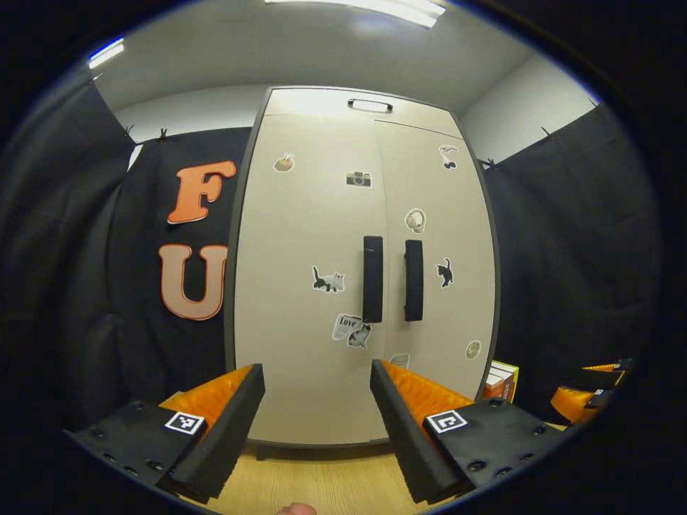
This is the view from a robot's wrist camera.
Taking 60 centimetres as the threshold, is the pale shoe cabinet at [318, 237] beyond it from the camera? No.
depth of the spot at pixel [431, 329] 37.2 centimetres.
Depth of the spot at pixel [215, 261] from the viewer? 75.7 centimetres.
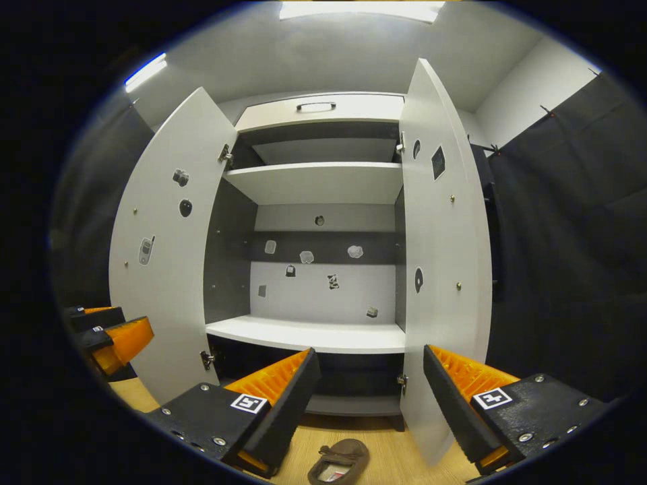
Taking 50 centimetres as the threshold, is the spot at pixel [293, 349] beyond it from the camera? No.
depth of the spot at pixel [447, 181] 19.8 centimetres.
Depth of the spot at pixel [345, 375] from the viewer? 53.0 centimetres.
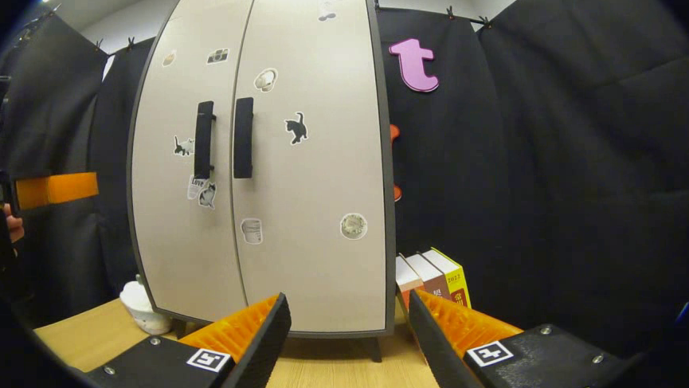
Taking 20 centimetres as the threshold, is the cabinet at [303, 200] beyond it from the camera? Yes.
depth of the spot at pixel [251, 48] 39.1 centimetres.
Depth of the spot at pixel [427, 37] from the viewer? 85.0 centimetres.
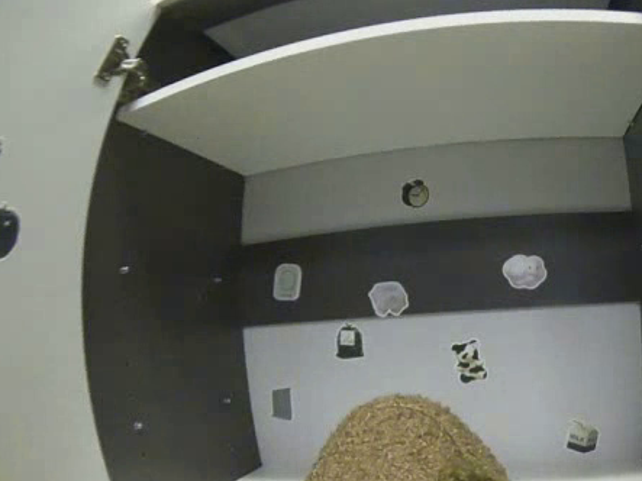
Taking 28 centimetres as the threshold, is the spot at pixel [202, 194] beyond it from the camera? Yes.
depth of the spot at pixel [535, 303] 46.4 centimetres.
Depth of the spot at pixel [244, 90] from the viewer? 40.5 centimetres.
